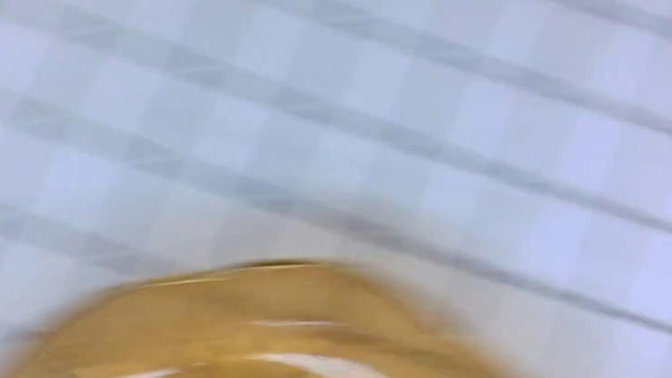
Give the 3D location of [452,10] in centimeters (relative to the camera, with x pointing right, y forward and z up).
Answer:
(4.8, 34.5, 7.3)

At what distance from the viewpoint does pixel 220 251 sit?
0.321 meters

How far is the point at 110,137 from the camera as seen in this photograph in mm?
326

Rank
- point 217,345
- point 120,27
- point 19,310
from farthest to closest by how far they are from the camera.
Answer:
point 120,27 > point 19,310 > point 217,345

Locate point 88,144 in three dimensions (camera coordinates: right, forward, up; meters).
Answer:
(-0.097, 0.325, 0.017)

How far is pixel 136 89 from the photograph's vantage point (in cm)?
33.0

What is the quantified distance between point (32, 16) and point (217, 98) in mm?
80

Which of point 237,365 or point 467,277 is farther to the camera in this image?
point 467,277

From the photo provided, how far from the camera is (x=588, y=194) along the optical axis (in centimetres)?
33.7

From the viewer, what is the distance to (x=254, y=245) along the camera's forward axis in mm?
323

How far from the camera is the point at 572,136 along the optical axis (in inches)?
13.39

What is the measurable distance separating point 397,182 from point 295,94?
0.054m

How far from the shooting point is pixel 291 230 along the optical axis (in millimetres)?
325

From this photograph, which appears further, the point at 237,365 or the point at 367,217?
the point at 367,217

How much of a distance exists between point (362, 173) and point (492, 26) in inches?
3.23

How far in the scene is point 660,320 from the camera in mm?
330

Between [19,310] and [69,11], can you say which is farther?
[69,11]

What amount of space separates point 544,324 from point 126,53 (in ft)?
0.647

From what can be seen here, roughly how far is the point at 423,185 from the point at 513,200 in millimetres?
37

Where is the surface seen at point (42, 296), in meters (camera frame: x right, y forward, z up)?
(-0.112, 0.314, -0.041)

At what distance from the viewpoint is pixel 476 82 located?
341 millimetres

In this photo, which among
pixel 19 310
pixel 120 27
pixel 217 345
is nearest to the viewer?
pixel 217 345

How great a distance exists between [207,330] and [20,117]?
0.118m
